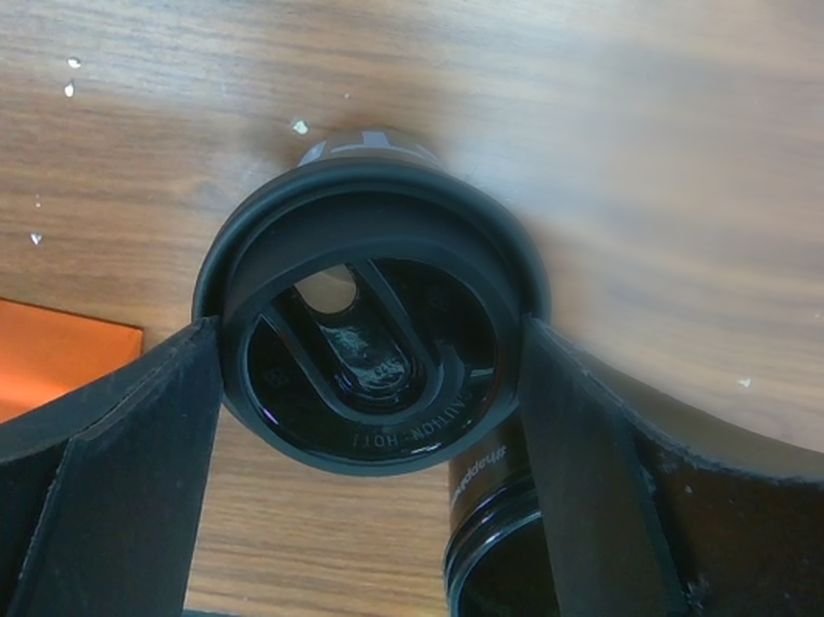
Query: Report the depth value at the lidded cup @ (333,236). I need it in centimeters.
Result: 13.2 cm
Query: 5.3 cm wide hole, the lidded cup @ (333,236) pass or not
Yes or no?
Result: No
